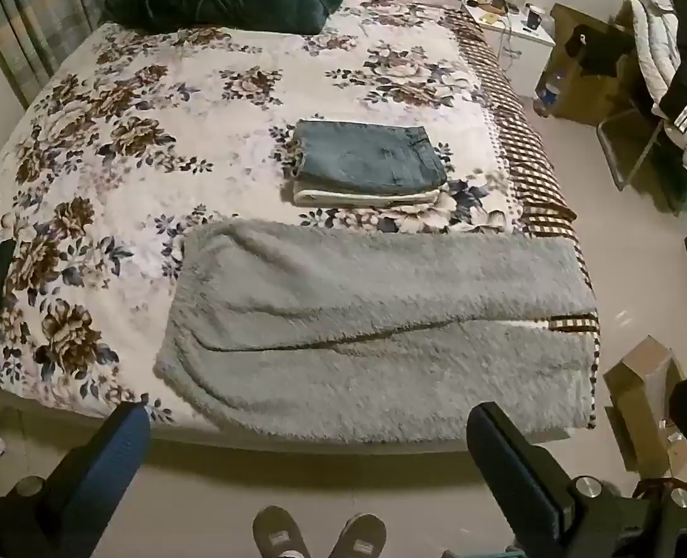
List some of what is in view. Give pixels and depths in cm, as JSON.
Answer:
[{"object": "floral bed", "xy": [151, 129], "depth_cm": 101.6}]

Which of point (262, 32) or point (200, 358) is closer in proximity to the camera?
point (200, 358)

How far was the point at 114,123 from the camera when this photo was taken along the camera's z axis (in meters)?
1.026

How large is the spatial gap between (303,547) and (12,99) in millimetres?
2204

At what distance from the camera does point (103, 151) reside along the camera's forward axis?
3.166ft

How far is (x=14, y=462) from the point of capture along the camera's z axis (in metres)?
0.954

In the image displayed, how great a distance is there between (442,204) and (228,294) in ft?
1.832

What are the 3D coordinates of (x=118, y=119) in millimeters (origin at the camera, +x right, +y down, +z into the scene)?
(-709, -524, 1033)

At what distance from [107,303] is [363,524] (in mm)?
979

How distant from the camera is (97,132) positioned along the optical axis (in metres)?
1.004

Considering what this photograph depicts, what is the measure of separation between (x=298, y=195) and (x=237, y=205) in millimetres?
149

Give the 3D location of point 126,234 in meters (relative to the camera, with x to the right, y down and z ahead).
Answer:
(-0.522, -0.113, 0.842)

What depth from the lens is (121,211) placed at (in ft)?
2.856

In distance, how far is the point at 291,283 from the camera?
812 mm

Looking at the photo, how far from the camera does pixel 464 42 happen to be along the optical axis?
1449mm

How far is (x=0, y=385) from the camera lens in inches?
25.63

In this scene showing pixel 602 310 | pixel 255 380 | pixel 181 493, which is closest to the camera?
pixel 255 380

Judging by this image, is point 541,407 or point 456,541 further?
point 456,541
